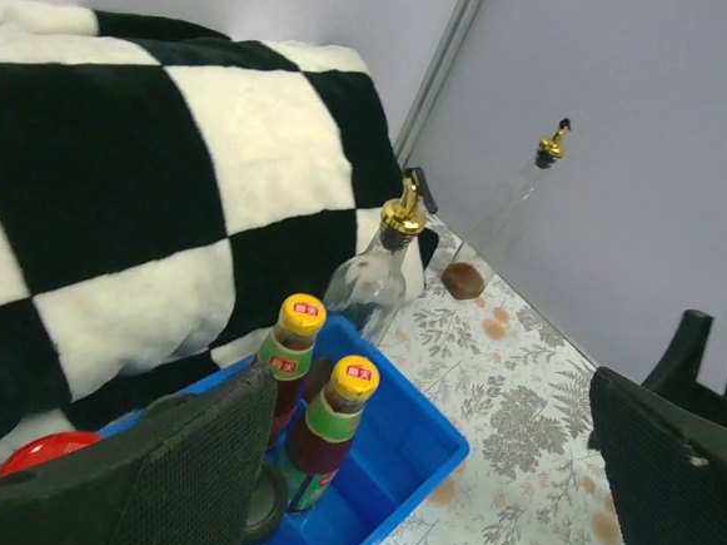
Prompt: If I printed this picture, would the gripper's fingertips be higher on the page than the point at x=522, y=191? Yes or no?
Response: No

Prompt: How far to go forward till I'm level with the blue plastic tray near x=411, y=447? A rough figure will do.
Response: Around 17 cm

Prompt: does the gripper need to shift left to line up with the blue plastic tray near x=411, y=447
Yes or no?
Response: Yes

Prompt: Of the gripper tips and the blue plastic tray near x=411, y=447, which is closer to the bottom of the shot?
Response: The blue plastic tray near x=411, y=447

